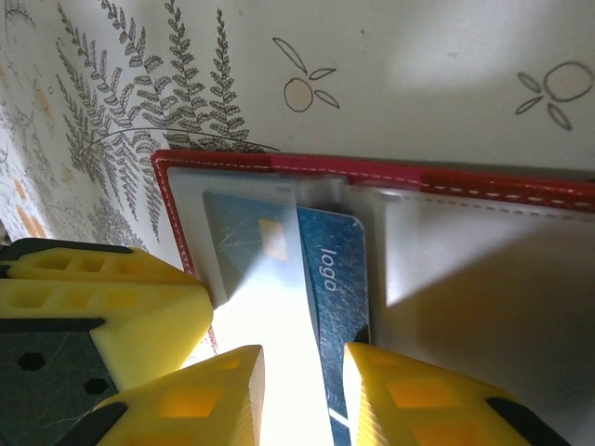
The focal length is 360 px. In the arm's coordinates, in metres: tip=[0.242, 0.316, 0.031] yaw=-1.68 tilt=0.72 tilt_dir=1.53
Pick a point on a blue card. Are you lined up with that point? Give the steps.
Blue card: pixel (337, 269)
Going straight down, the gripper lands at: (329, 337)
Gap right in the image ≈ 0.001 m
Gap up in the image ≈ 0.024 m
Image right, in the arm's axes = (cos(yaw), sin(yaw)) = (cos(-1.68), sin(-1.68)) = (-0.109, -0.994)
Image up, in the arm's axes = (-sin(yaw), cos(yaw)) = (0.994, -0.109)
Move = gap right × image right + gap up × image up = 0.001 × (-0.109, -0.994) + 0.024 × (0.994, -0.109) = (0.024, -0.004) m
New position = tip + move = (0.242, 0.316) + (0.024, -0.004) = (0.266, 0.312) m
Length of the move = √(0.024² + (-0.004)²) = 0.024 m
Lined up (within 0.02 m)? 0.024 ≥ 0.02, so no
